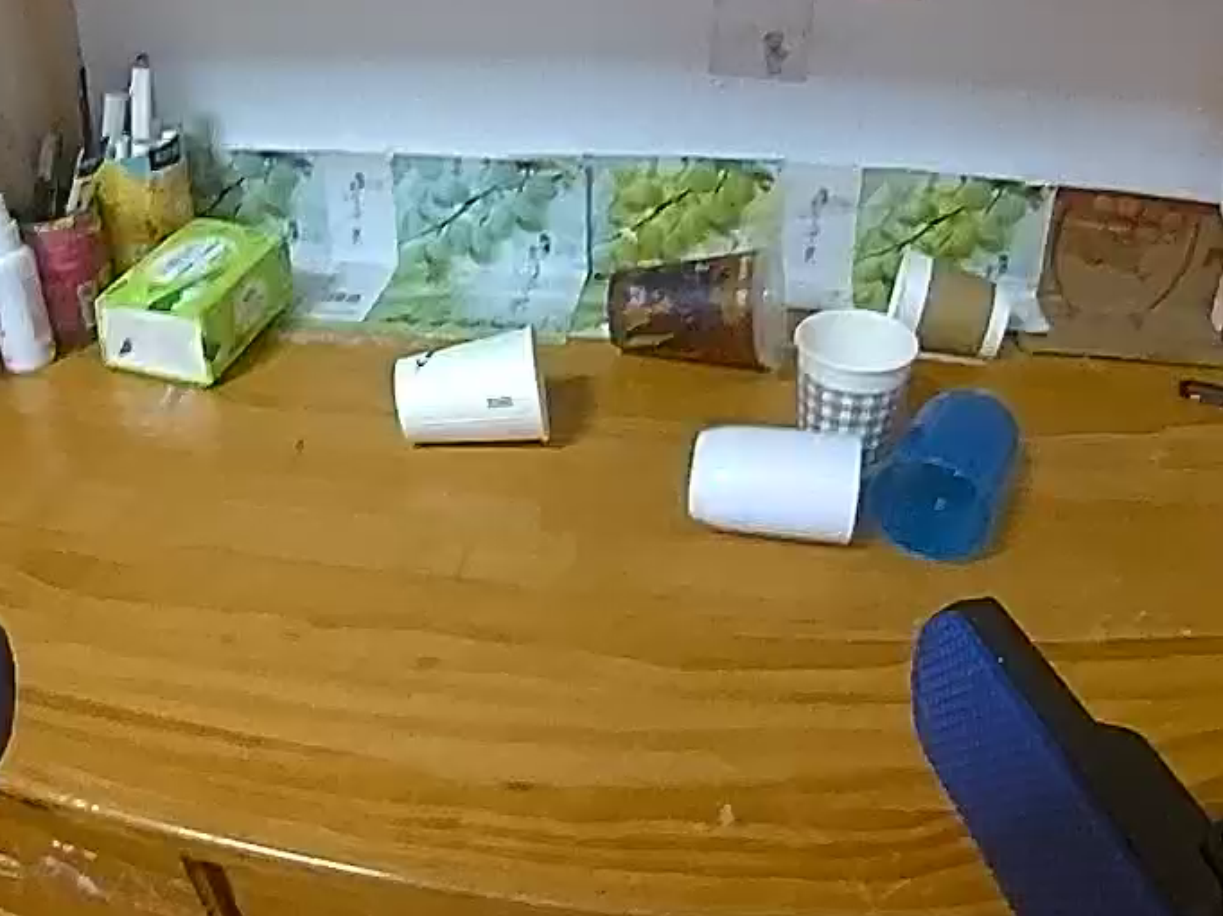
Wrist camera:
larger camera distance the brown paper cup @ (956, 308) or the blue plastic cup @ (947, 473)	The brown paper cup.
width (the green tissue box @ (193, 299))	14.2 centimeters.
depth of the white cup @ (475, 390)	62.3 centimeters.
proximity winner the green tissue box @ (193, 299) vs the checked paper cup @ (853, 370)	The checked paper cup.
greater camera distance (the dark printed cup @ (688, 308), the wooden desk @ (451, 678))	The dark printed cup.
